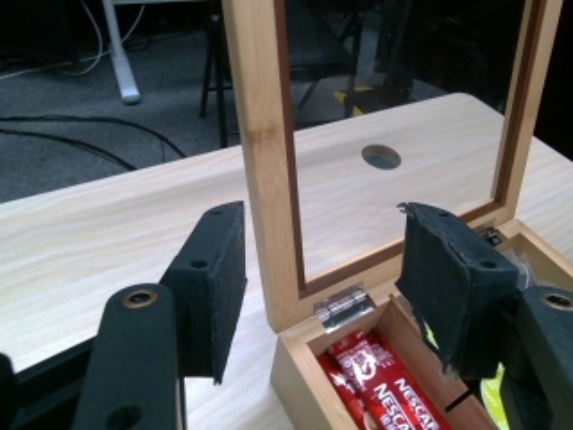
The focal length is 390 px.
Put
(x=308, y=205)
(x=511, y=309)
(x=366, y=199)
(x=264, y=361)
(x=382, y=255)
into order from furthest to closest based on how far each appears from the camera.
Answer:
(x=264, y=361) → (x=382, y=255) → (x=366, y=199) → (x=308, y=205) → (x=511, y=309)

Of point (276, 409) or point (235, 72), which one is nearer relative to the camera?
point (235, 72)

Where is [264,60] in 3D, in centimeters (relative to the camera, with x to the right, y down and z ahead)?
(-0.9, -6.5, 16.4)

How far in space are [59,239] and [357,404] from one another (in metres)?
0.29

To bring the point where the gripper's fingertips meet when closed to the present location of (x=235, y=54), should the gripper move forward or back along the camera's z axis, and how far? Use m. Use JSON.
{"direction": "forward", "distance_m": 0.047}

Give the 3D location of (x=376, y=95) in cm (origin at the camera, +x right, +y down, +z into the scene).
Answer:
(5.0, -6.5, 21.2)

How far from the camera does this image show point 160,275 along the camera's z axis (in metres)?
0.34

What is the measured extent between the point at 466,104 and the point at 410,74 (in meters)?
0.06

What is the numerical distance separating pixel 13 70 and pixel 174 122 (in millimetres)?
788

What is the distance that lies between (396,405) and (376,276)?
0.256ft

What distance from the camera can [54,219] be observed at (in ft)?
1.20

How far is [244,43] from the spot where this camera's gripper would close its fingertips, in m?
0.09

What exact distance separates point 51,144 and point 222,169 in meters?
1.24

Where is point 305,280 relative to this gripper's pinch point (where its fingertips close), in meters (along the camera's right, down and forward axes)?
(0.000, 0.032, 0.120)

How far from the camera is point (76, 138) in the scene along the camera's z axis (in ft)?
4.67

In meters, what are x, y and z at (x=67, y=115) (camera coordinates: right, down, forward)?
(-0.847, -0.384, 1.509)

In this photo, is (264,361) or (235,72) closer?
(235,72)

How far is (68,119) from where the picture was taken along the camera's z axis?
4.918 feet

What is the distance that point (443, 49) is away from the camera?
0.740 feet

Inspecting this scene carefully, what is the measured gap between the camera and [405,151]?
24.1 centimetres

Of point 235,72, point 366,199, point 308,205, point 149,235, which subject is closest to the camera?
point 235,72

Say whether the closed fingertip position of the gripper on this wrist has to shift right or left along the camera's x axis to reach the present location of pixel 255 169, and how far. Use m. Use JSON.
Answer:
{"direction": "left", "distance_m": 0.026}

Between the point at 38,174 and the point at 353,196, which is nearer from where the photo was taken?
the point at 353,196

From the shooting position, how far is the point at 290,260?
8.48 inches

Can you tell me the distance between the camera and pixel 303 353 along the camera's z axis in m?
0.22

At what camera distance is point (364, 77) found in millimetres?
202

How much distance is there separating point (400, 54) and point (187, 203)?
10.18 inches
